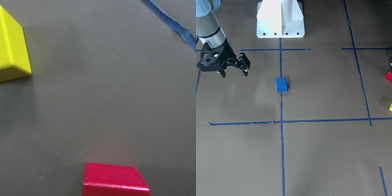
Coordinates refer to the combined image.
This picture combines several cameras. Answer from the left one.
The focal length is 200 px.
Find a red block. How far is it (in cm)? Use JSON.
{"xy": [115, 185], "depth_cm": 14.8}
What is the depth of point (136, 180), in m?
0.159
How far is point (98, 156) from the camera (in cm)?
19.5
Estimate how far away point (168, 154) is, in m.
0.190
